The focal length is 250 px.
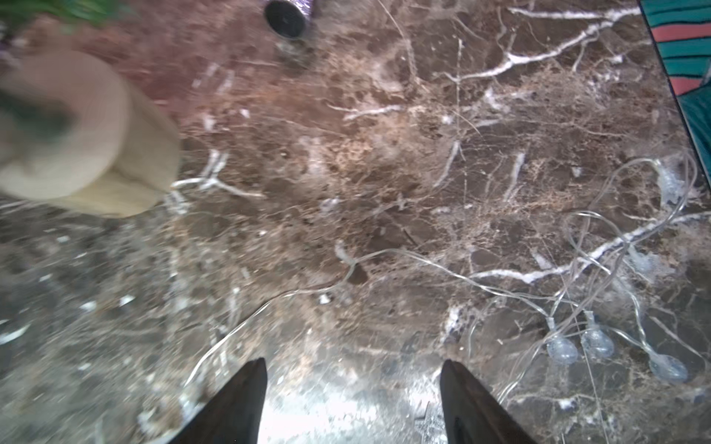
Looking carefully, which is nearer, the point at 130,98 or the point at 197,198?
the point at 130,98

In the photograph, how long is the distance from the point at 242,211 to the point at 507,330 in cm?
21.8

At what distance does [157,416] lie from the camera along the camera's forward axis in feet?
0.584

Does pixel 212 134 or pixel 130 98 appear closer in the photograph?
pixel 130 98

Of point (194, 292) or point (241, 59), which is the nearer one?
point (194, 292)

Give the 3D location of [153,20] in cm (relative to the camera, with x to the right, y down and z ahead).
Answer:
(-17.9, -17.4, 22.4)

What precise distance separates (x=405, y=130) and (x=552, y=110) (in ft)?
0.402

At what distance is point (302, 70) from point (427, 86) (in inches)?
4.24

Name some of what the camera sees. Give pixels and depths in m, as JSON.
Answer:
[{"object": "marble table", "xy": [384, 153], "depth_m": 0.203}]

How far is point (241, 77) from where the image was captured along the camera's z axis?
0.703 feet

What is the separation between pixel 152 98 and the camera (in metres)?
0.213

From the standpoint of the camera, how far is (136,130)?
16.2 centimetres

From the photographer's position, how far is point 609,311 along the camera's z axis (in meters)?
0.182

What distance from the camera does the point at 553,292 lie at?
185 millimetres

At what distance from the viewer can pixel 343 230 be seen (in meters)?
0.194

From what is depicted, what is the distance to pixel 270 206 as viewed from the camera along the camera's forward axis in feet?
0.650

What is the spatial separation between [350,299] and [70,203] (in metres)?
0.192

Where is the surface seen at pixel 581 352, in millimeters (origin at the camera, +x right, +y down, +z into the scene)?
(165, 83, 178)
